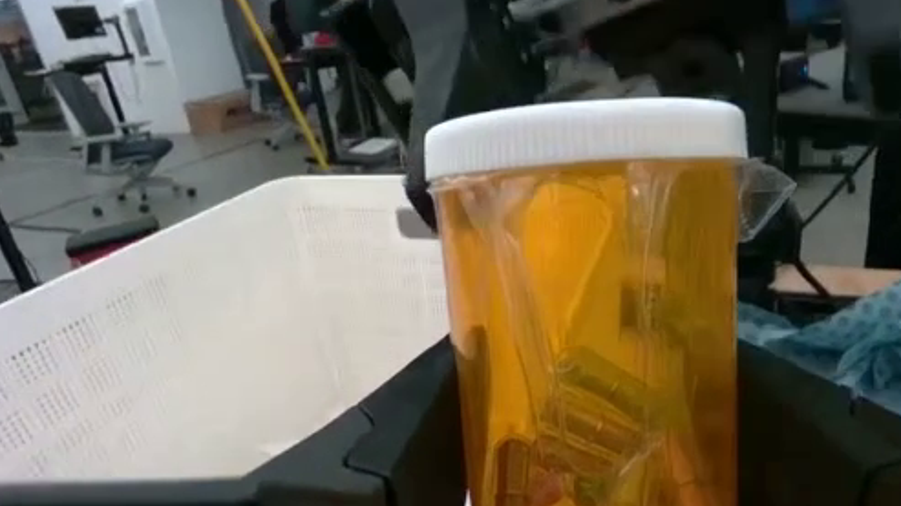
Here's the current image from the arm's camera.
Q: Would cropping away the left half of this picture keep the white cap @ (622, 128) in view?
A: yes
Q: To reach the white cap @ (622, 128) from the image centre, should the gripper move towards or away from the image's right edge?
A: towards
